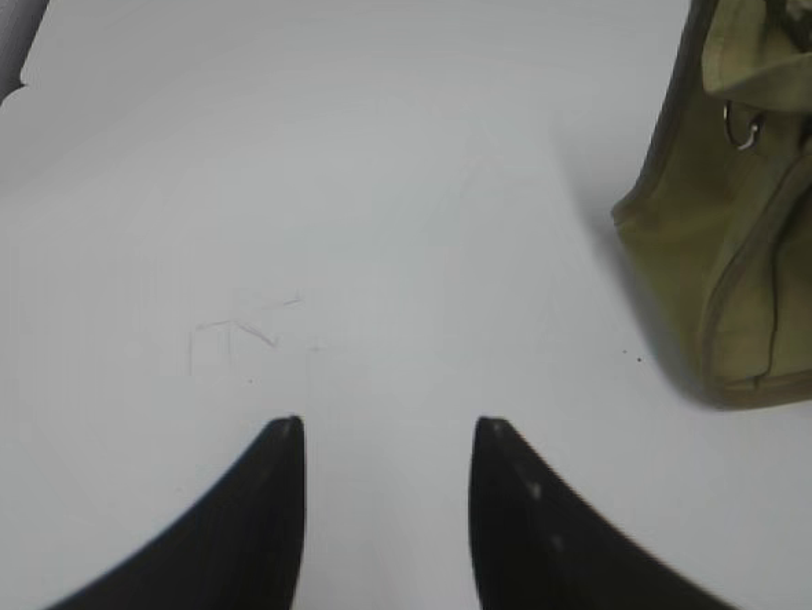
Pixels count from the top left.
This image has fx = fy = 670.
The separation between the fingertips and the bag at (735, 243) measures 24.6 cm.
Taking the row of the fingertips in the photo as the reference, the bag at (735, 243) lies above it.
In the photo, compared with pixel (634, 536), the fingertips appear higher.
